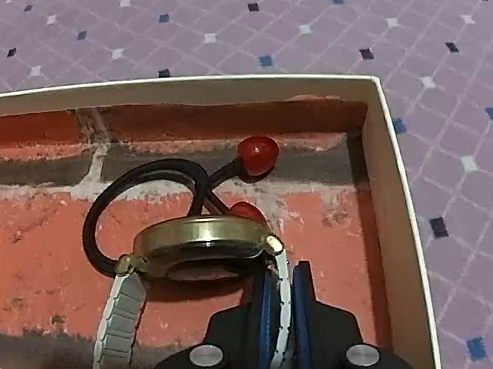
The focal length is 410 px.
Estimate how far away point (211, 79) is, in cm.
15.4
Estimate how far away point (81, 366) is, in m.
0.123
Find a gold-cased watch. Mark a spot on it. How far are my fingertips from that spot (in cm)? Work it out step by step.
Where the fingertips would meet: at (278, 289), depth ≈ 12.9 cm
Gold-cased watch: at (196, 249), depth ≈ 10.8 cm
Forward = object depth − fingertip depth = 10.8 − 12.9 = -2.1 cm
Right of the fingertips ≈ -2.2 cm
Down from the fingertips ≈ -1.7 cm
Total distance = √(forward² + right² + down²) = √((-2.1)² + (-2.2)² + (-1.7)²) = 3.5 cm
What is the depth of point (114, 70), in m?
0.205
